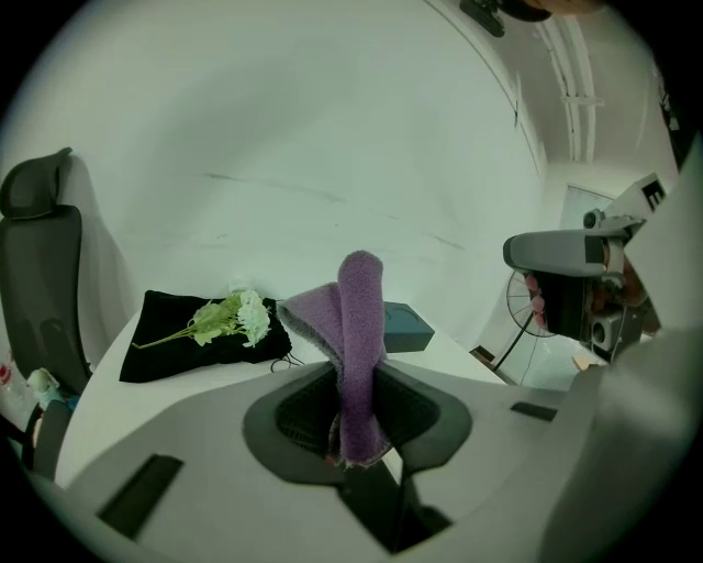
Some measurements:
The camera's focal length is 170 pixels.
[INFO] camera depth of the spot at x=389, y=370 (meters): 0.091
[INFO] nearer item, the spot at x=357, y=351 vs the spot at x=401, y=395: spot at x=401, y=395
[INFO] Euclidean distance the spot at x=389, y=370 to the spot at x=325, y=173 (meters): 0.414
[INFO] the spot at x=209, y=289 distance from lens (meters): 0.337
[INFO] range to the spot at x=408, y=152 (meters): 0.405
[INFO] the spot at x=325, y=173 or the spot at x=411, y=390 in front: spot at x=411, y=390
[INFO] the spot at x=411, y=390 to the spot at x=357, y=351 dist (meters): 0.039
